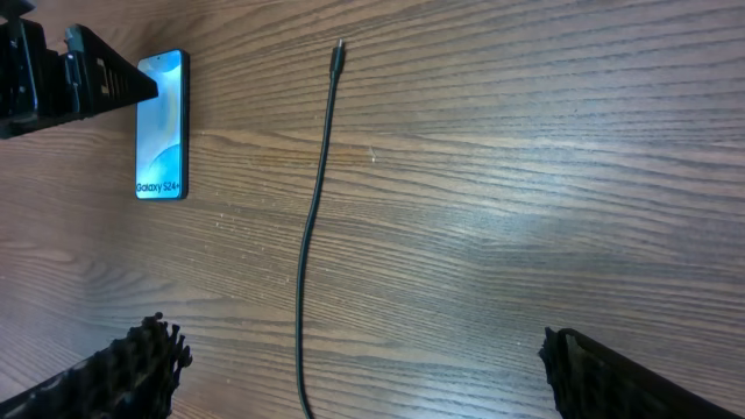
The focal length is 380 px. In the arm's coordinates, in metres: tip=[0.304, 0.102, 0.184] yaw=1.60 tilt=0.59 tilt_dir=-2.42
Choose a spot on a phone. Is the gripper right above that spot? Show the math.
Phone: at (161, 170)
Spot straight below the gripper: (475, 259)
Offset right in the picture ≈ -0.321 m
Offset up in the picture ≈ 0.076 m
Picture right, in the arm's axes = (cos(yaw), sin(yaw)) = (cos(1.60), sin(1.60)) = (-0.029, 1.000)
Picture up, in the arm's axes = (-sin(yaw), cos(yaw)) = (-1.000, -0.029)
Move = offset right * picture right + offset up * picture up = -0.321 * (-0.029, 1.000) + 0.076 * (-1.000, -0.029) = (-0.067, -0.323) m
New position = tip + move = (0.304, 0.102) + (-0.067, -0.323) = (0.237, -0.221) m
Length of the move = sqrt((-0.067)^2 + (-0.323)^2) = 0.330 m
Lined up (within 0.02 m)? 0.330 >= 0.02, so no
